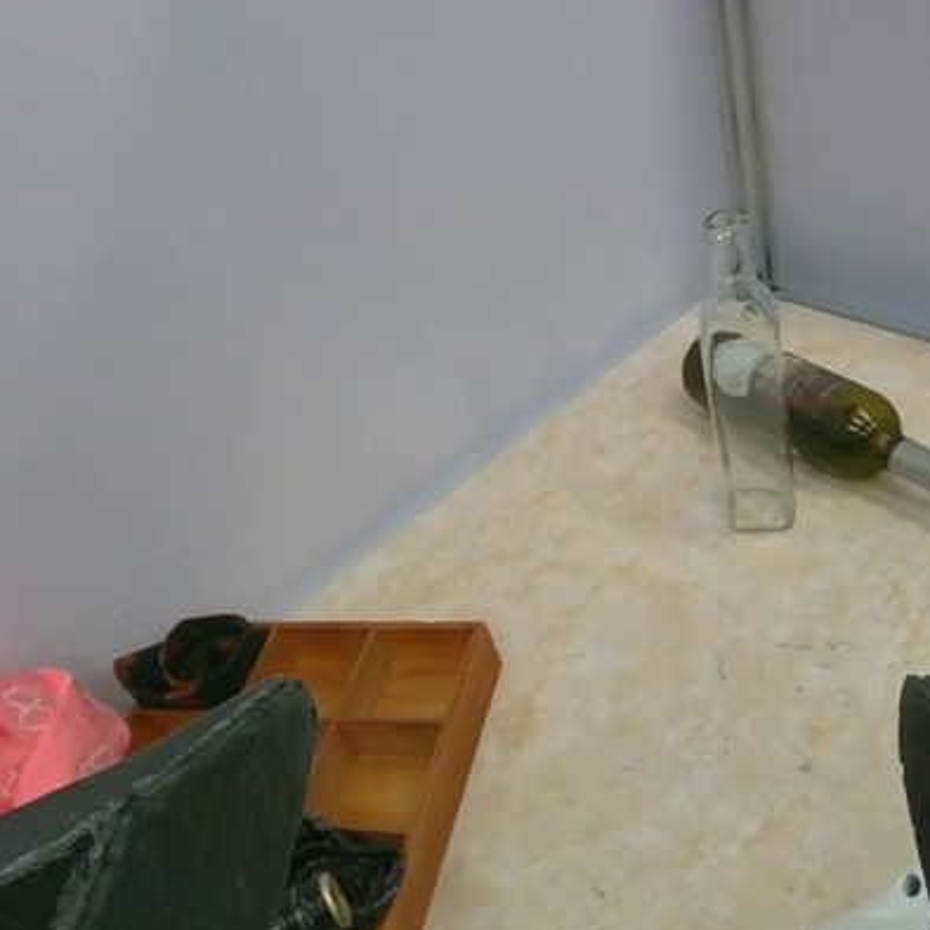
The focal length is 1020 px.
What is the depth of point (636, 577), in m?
0.82
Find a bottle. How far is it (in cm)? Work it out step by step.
Location: (742, 376)
Opposite edges: (697, 375), (780, 368)
Apparent size = √((780 − 697)² + (375 − 368)²) = 83 px
Actual size ≈ 6.0 cm
Depth = focal length × actual size / apparent size = 1020 × 6.0 / 83 = 73.7 cm
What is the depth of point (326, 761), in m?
0.71
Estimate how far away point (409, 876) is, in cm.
61.5
